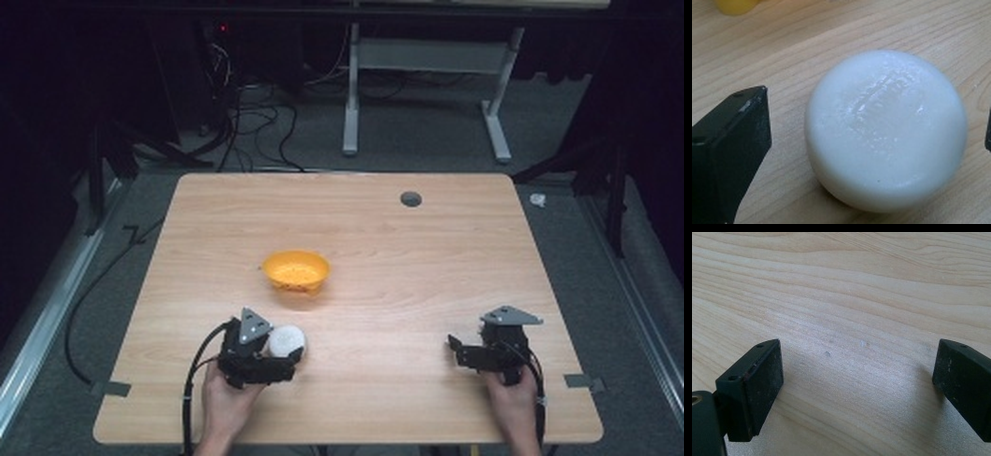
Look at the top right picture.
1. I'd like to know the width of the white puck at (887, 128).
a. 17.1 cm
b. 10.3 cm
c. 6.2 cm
c.
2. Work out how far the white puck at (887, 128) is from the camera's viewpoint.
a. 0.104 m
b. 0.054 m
a.
